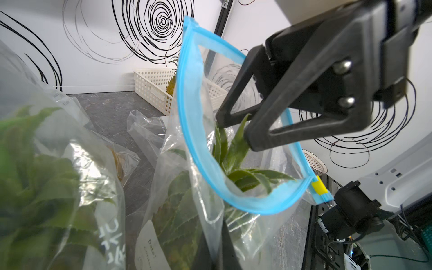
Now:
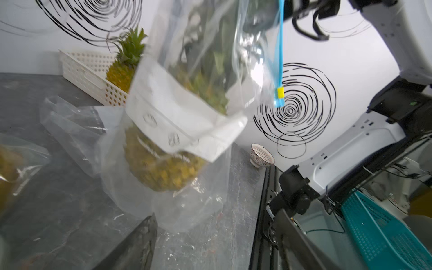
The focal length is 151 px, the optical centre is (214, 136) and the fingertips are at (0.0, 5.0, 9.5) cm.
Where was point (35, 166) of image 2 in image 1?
[132, 167]
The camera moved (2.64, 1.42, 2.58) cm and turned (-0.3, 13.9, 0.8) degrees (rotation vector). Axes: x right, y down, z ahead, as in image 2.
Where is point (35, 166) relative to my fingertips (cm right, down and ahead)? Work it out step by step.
In image 1: (132, 167)
Lens distortion: small
With the camera's turn undone = (132, 167) rotated by (0.3, -13.9, -0.8) degrees = (77, 174)
Parallax in x = 77 - 35 = 42 px
Pixels from centre = 77 - 214 = -137 px
Depth = (focal length * move right - pixels from centre * move ahead) / parallax = (151 * 2.64 - (-137) * 2.58) / 42 = (398.64 - (-353.46)) / 42 = 752.1 / 42 = 17.9 cm
Right of the camera: about -21.3 cm
Down from the camera: about 3.3 cm
From the fingertips = (right, down, depth) - fingertips = (-21.3, 3.3, 17.9) - (0.0, 5.0, 9.5) = (-21.3, -1.7, 8.4) cm
Between the fingers? no
